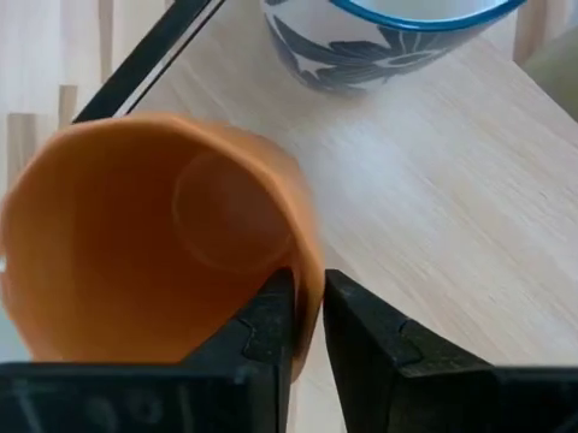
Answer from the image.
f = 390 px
Estimate how far from the lens the surface at <454, 265> is. 8.3 in
For the log: distance between the surface at <525, 104> and the surface at <552, 205>? 2.2 in
How far does the camera sit from the surface at <242, 33>? 7.6 in
How far is the surface at <134, 71> from me, looking through this camera? 6.8 in
I'd like the distance from the camera to the surface at <574, 245>. 8.4 in
Looking at this photo, what's the depth of the surface at <552, 205>? 8.3 in
